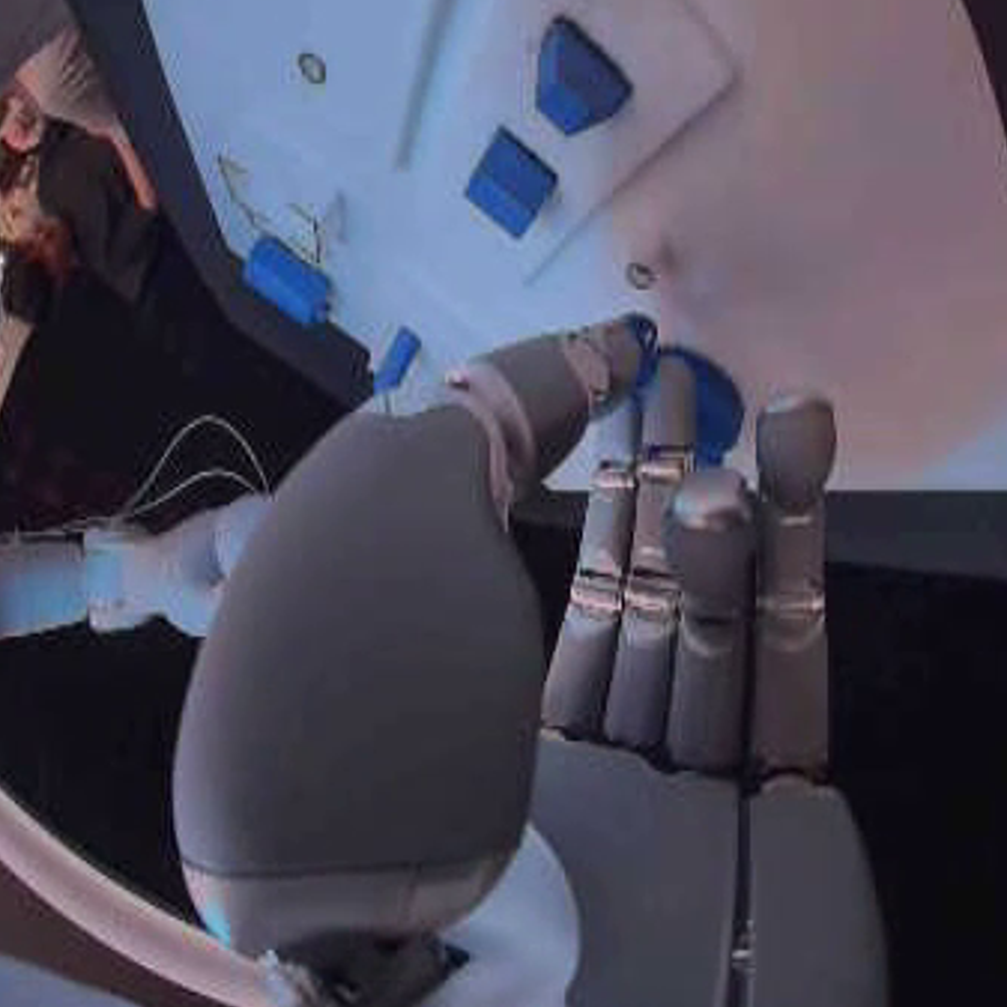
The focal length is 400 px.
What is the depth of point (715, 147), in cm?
8.3
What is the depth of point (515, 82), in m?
0.09
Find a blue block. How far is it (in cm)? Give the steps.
Pixel: (509, 186)
Endpoints: (484, 213), (534, 153)
Apparent span = sqrt((534 - 484)^2 + (213 - 153)^2) = 78 px
Actual span ≈ 2.2 cm
Distance from the camera = focal length * actual span / apparent span = 400 * 2.2 / 78 = 11.3 cm
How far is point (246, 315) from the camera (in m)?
0.50
